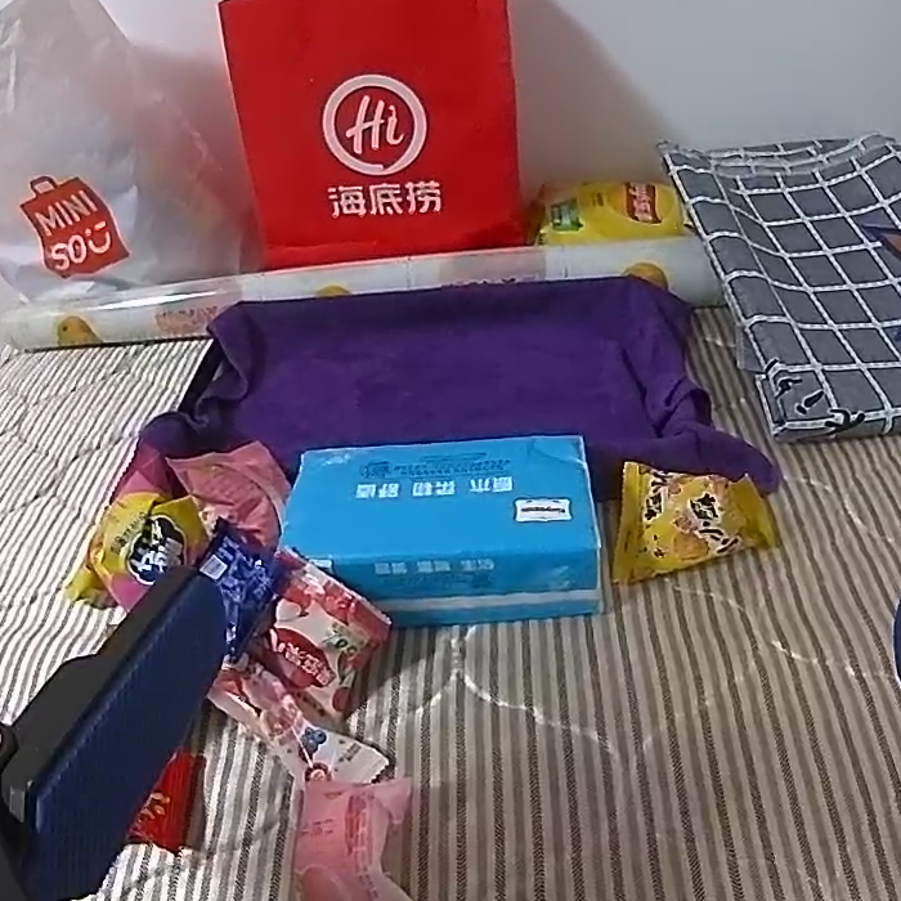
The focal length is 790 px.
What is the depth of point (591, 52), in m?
0.69
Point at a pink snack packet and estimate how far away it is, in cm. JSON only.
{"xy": [348, 893], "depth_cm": 24.6}
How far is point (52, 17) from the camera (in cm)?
48.2
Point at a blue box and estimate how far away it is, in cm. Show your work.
Position in the image: (483, 528)
Opposite edges: (283, 543), (596, 524)
Size in pixels = √((596 - 283)² + (543 - 524)²) = 314 px
Actual size ≈ 15.1 cm
Depth = focal length · actual size / size in pixels = 790 · 15.1 / 314 = 38.0 cm
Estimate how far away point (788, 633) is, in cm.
37.0
